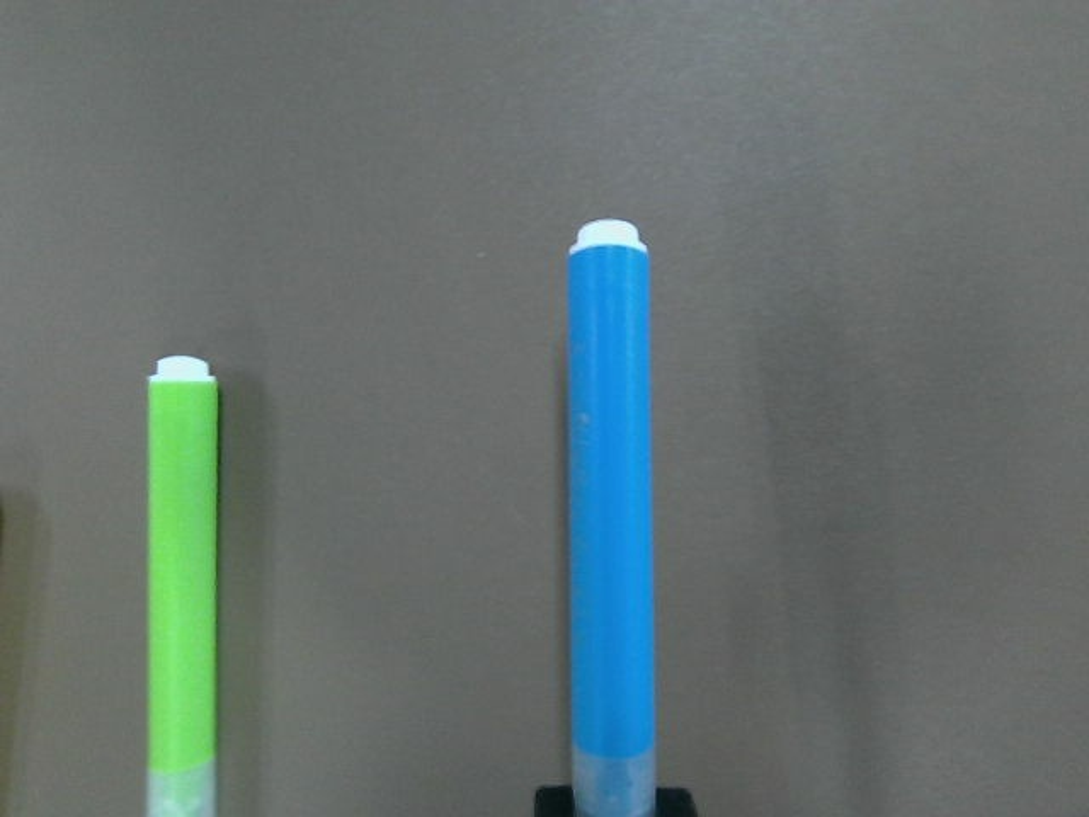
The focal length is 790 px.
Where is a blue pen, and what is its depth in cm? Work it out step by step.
Position in the image: (610, 262)
Endpoints: (571, 518), (651, 517)
Size in the image = √((651 − 571)² + (518 − 517)²) = 80 px
True size ≈ 1.4 cm
Distance from the camera = focal length × true size ÷ size in the image = 790 × 1.4 ÷ 80 = 13.8 cm
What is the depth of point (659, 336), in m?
0.186
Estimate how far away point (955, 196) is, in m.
0.179
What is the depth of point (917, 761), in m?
0.176
